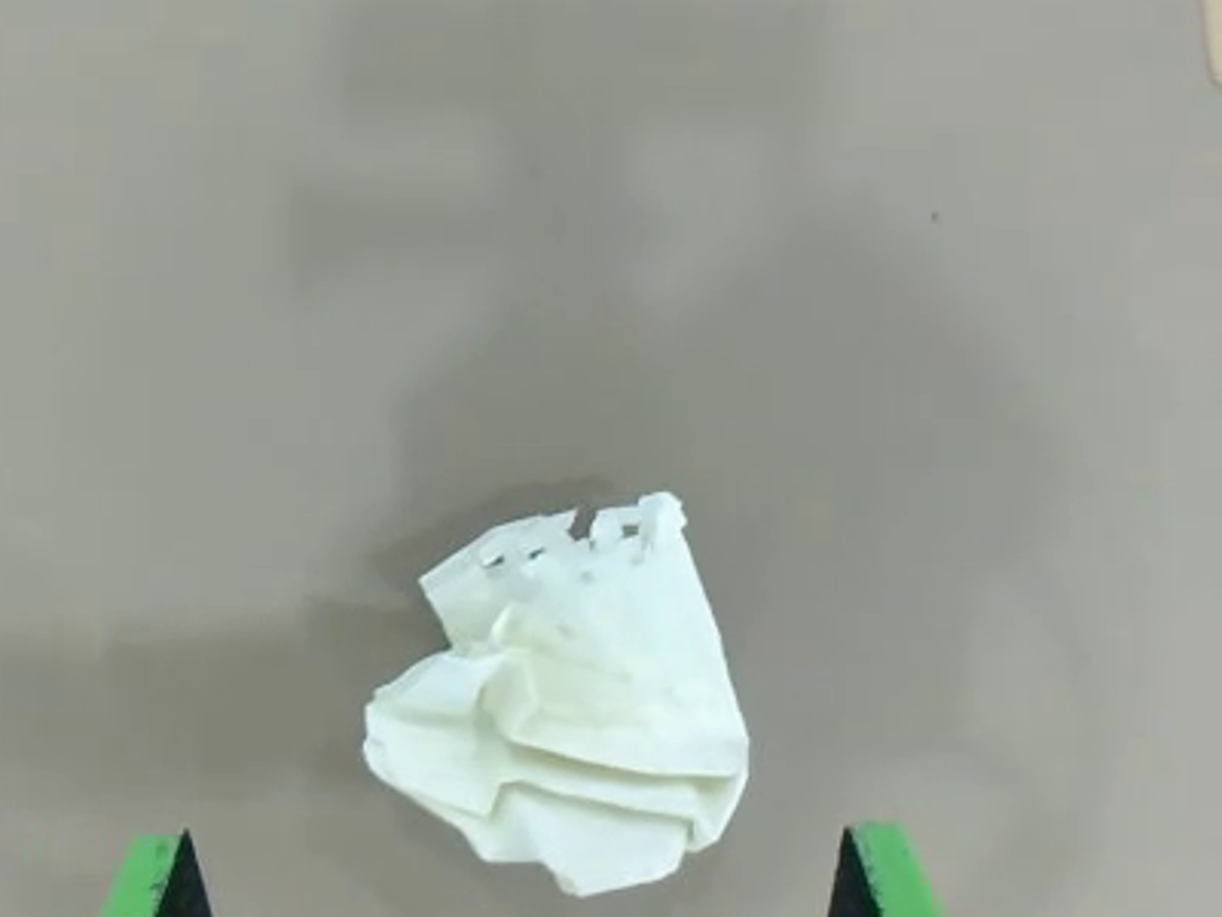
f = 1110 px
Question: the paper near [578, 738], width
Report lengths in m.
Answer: 0.060 m

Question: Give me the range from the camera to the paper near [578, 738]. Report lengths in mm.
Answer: 174 mm

